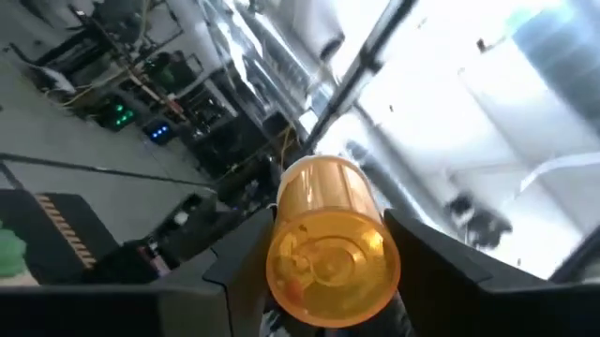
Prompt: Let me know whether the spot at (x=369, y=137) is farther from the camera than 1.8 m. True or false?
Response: True

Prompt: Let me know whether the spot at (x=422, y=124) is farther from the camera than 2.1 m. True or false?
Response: True

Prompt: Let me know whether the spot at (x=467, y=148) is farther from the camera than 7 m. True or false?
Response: False

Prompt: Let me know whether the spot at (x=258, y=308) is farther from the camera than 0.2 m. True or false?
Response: False

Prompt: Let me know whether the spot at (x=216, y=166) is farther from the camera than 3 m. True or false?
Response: True

